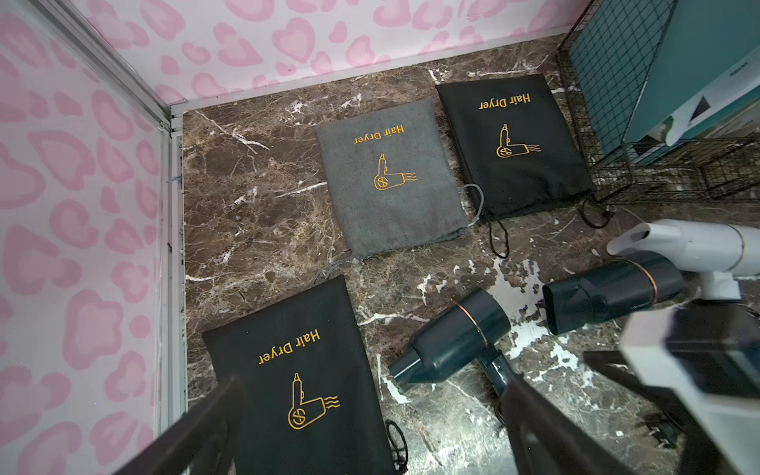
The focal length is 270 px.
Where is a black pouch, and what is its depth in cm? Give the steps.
Pixel: (521, 157)
Edge pixels: (496, 79), (537, 211)
Apparent size = √((537 - 496)² + (211 - 79)²) = 138 px
Actual size ≈ 23.0 cm
Distance = focal length × actual size / apparent size = 270 × 23.0 / 138 = 45.0 cm
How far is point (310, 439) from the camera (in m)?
0.349
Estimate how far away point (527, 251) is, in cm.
41.4
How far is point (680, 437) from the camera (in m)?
0.336
